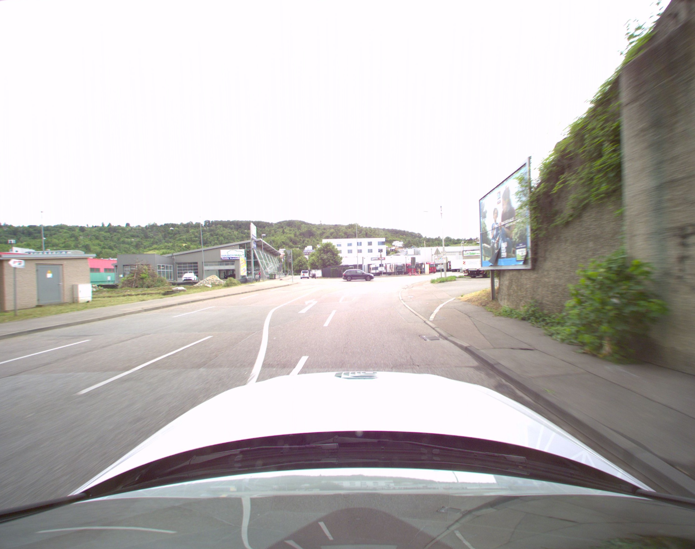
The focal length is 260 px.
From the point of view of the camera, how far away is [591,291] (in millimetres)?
3776

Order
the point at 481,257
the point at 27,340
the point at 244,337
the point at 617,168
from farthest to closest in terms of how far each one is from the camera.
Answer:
the point at 481,257 → the point at 27,340 → the point at 244,337 → the point at 617,168

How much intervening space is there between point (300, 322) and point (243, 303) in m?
7.33

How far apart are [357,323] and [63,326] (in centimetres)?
969

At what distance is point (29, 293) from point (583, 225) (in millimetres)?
23603

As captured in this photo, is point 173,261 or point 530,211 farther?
point 173,261

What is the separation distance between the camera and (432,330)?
22.4 feet

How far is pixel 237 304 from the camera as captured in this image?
13.4 metres

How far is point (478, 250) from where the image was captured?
1028cm

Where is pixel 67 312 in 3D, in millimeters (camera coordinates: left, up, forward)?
(12173, -1655, 11103)

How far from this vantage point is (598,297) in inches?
148

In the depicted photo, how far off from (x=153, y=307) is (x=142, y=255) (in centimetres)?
4849

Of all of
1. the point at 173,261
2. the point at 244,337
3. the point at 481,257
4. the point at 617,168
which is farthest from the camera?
the point at 173,261

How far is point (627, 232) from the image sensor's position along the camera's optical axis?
12.3 feet

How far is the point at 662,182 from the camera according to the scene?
10.9ft

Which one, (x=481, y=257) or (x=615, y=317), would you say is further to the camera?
(x=481, y=257)

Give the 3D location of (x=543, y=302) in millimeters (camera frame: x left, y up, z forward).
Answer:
(-4570, -698, 6208)

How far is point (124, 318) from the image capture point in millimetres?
10071

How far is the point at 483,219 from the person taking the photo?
9.92 meters

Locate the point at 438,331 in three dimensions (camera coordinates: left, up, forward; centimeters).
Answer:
(-219, -146, 659)

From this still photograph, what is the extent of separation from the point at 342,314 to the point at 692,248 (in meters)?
7.91

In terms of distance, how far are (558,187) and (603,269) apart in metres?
2.79

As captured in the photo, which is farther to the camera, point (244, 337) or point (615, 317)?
point (244, 337)
